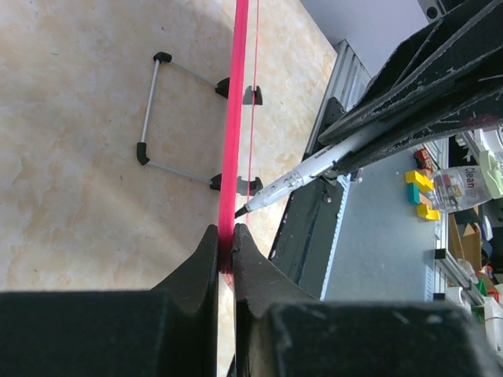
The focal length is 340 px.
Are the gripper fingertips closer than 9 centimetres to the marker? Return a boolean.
True
